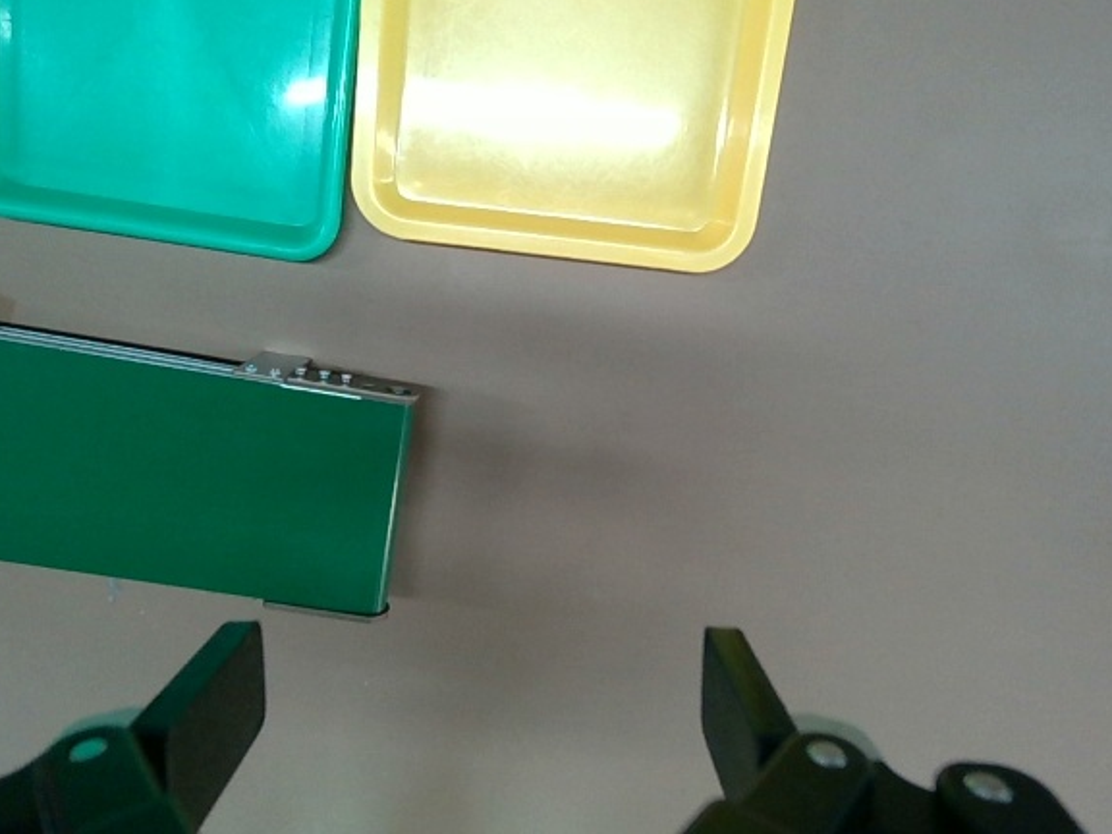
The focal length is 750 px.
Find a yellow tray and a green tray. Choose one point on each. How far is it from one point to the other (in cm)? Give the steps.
Yellow tray: at (585, 83), depth ~ 49.3 cm
Green tray: at (151, 72), depth ~ 48.5 cm
Gap across the image ~ 28.5 cm
Depth gap = 49.3 - 48.5 = 0.8 cm
Distance = sqrt(gap across the image**2 + depth gap**2) = sqrt(28.5**2 + 0.8**2) = 28.5 cm
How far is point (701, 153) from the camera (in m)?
0.50
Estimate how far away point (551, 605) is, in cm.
58.0
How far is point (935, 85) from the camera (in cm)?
49.9
